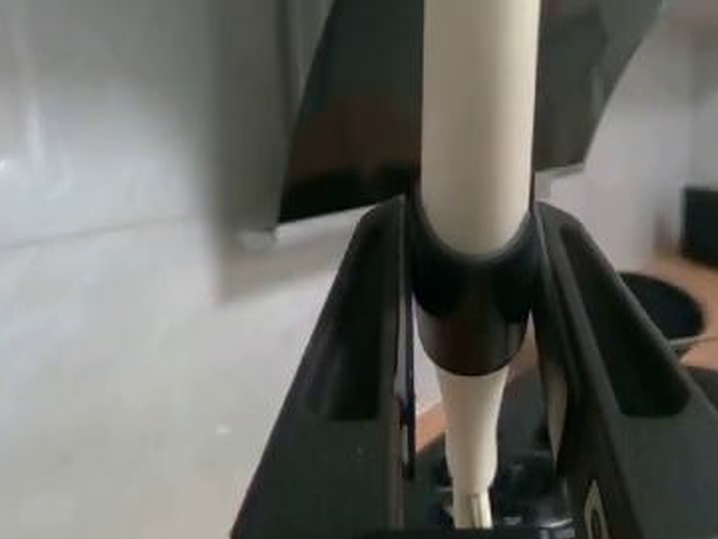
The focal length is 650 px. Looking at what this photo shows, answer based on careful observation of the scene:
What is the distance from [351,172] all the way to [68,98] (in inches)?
11.58

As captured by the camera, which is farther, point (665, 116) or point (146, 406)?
point (665, 116)

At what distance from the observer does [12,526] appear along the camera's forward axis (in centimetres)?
64.4

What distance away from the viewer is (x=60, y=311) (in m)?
0.648

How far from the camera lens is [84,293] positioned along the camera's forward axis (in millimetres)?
664

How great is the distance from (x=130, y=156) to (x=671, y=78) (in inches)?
74.28

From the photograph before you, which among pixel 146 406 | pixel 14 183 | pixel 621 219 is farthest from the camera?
pixel 621 219

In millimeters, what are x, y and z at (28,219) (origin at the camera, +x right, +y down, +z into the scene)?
(-297, -46, 611)

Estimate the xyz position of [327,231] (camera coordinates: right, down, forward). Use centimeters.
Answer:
(-3.5, -4.4, 76.3)

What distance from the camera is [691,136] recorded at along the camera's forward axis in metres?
2.272

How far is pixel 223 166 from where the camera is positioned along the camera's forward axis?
77.3cm

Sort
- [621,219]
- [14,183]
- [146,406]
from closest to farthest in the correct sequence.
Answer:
[14,183] < [146,406] < [621,219]

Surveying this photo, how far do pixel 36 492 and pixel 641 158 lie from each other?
176.0cm

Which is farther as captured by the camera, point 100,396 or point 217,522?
point 217,522

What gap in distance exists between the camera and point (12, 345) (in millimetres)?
617

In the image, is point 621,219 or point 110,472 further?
point 621,219

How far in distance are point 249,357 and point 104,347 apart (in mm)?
205

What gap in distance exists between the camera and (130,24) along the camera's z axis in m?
0.656

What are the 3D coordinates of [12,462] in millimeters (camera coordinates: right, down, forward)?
(-321, 180, 634)

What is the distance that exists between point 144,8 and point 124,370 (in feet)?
1.231

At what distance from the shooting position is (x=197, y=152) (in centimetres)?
74.2

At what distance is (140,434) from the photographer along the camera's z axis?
0.738 m

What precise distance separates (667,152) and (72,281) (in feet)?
6.517
